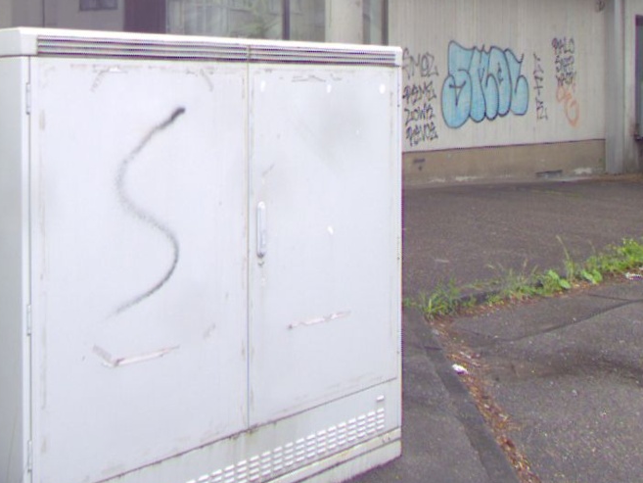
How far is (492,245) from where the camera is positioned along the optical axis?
936cm

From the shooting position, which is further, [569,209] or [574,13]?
[574,13]

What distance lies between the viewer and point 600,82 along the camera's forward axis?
1897cm

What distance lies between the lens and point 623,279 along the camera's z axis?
880cm

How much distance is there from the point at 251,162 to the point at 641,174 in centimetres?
1637

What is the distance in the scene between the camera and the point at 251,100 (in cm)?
314

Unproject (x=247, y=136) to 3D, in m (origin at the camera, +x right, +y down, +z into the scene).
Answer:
(-0.24, -0.32, 3.12)

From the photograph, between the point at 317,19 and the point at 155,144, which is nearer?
the point at 155,144

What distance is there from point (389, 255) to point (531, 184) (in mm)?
7226

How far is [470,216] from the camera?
10961 millimetres

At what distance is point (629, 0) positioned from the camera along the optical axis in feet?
63.1

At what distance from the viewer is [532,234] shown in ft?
33.0

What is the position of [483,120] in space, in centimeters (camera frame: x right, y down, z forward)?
(243, -185, 1579)

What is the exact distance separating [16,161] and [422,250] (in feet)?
21.3

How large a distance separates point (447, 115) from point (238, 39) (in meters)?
12.1

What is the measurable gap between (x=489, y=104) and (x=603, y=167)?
4249 mm

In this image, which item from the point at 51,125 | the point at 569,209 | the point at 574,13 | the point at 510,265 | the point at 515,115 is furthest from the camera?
the point at 574,13

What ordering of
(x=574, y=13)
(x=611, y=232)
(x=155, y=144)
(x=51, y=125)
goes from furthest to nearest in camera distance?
(x=574, y=13)
(x=611, y=232)
(x=155, y=144)
(x=51, y=125)

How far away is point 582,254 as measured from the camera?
913 centimetres

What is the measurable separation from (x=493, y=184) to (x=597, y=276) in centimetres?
609

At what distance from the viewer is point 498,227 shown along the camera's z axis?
10.4 metres

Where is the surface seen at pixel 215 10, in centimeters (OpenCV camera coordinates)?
(-120, -256, 1105)

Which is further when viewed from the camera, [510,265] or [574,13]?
[574,13]
